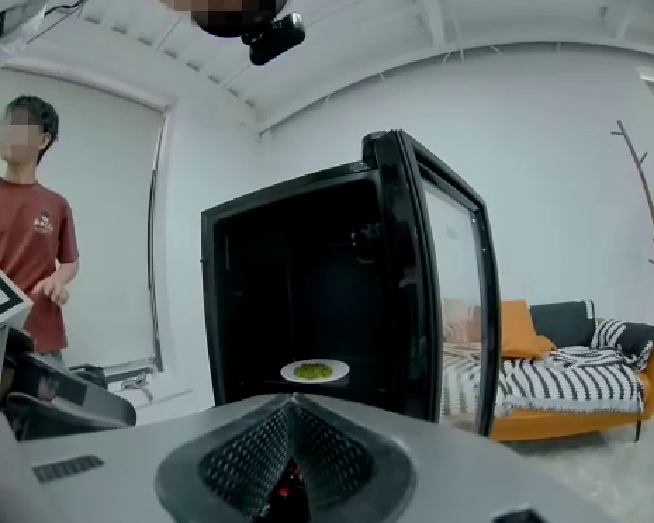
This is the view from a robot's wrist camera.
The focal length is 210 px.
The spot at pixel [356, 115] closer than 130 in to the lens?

Yep.

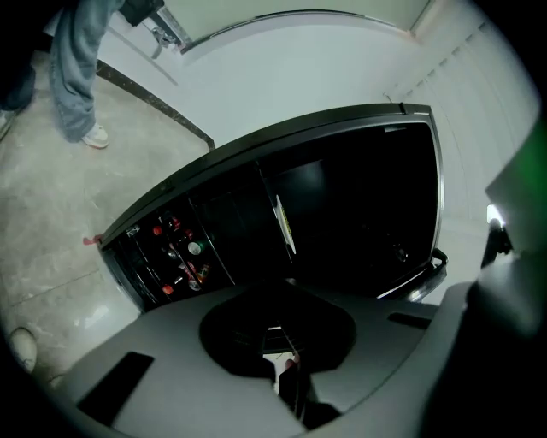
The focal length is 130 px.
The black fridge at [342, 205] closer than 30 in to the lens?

Yep.

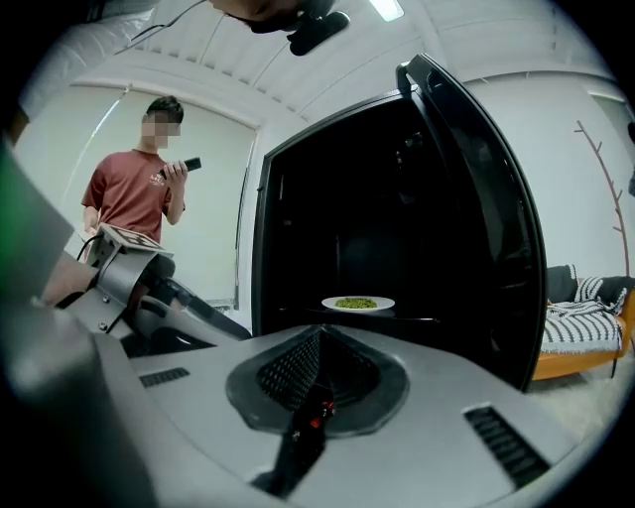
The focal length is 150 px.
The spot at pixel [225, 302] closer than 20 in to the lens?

Nope.

